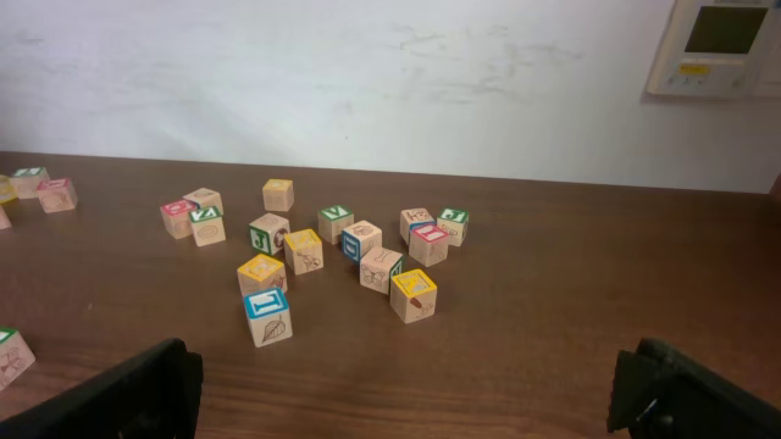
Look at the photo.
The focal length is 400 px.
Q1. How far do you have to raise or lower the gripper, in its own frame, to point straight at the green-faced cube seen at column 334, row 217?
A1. Down 108 millimeters.

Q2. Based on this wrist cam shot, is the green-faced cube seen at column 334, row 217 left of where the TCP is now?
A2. Yes.

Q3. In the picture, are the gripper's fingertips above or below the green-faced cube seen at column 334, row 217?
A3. Below.

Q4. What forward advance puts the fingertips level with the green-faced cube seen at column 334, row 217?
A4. ~323 millimeters.

